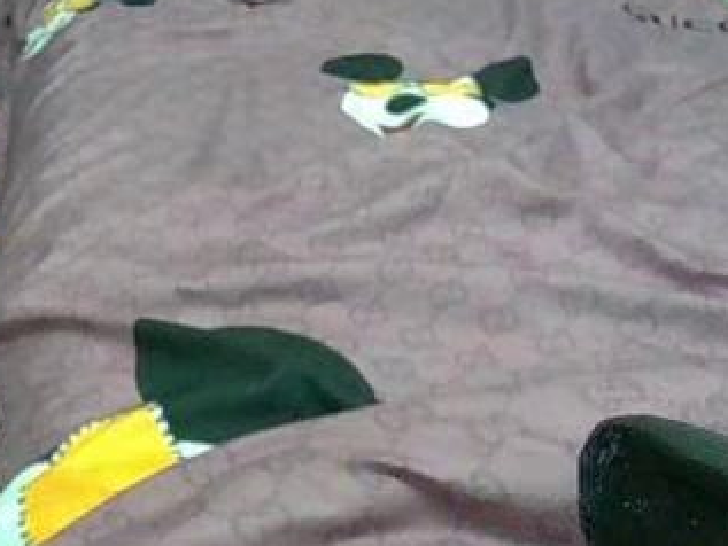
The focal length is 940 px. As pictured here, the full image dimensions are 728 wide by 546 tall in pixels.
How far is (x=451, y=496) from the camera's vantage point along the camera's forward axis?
0.258 meters

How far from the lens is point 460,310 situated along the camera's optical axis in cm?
40.7

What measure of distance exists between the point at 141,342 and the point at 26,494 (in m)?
0.082

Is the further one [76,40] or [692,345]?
[76,40]

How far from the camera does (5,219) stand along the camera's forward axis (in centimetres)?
53.3

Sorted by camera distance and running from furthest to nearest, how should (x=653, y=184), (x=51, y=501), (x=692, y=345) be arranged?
(x=653, y=184) → (x=692, y=345) → (x=51, y=501)

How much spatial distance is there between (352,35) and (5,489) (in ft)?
1.453

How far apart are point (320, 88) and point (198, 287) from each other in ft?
0.766

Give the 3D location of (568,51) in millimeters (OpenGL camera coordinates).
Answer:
(131, 143, -661)

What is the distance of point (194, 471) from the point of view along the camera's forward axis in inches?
10.64

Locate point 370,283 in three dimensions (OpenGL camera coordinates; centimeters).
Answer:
(0.2, -0.6, -42.1)

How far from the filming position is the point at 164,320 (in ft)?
1.304

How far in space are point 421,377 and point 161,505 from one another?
0.458ft

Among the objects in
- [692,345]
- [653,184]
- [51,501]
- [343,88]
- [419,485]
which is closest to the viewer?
[419,485]

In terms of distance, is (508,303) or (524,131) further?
(524,131)

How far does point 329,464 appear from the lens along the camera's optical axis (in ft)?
0.877

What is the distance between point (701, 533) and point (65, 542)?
218 millimetres

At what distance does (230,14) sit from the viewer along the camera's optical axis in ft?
2.335

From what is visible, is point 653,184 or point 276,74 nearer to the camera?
point 653,184

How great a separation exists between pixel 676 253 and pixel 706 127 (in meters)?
0.145

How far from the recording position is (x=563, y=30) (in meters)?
0.692

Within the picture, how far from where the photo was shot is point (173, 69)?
62.4 cm

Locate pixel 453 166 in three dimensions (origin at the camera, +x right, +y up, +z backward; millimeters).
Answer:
(45, 54, -512)
